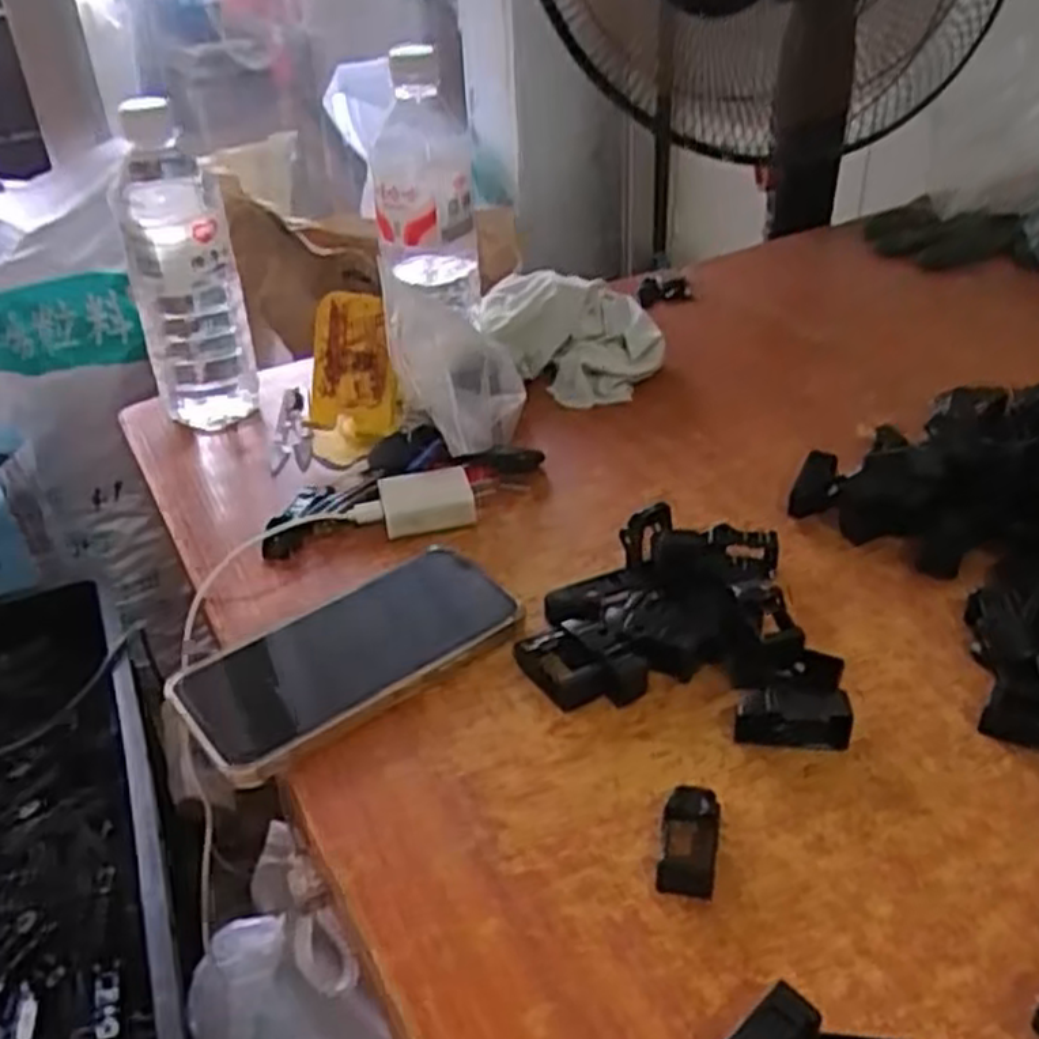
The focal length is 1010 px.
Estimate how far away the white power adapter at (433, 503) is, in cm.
59.7
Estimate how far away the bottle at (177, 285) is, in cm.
67.3
